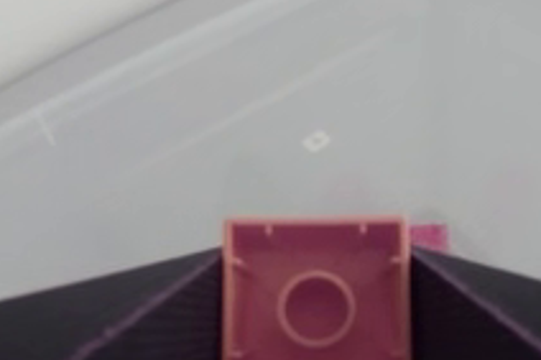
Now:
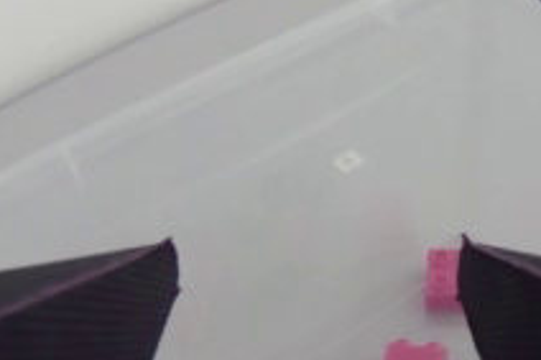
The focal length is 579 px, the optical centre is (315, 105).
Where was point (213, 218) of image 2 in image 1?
[183, 183]
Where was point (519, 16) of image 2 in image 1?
out of view
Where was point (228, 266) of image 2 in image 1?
[199, 233]
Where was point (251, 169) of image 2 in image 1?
[219, 134]
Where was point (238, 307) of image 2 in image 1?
hidden
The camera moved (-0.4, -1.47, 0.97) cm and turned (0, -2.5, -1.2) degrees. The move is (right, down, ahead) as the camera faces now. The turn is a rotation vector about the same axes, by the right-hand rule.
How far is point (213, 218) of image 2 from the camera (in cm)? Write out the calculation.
Match in image 1: (183, 183)
Lens distortion: small
Corrected for the turn = (183, 183) rotated by (0, 2.5, 1.2) degrees = (208, 180)
Parallax in y = 180 − 218 = -38 px
Pixels from centre = 180 − 105 = 75 px
Depth = (focal length × move down − pixels from centre × move ahead) / parallax = (579 × (-1.47) − 75 × 0.97) / (-38) = (-851.13 − 72.75) / (-38) = -923.88 / (-38) = 24.3 cm
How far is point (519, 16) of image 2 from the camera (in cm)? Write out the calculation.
Match in image 1: out of view, so can't triangulate
Estimated depth ≈ 25.5 cm
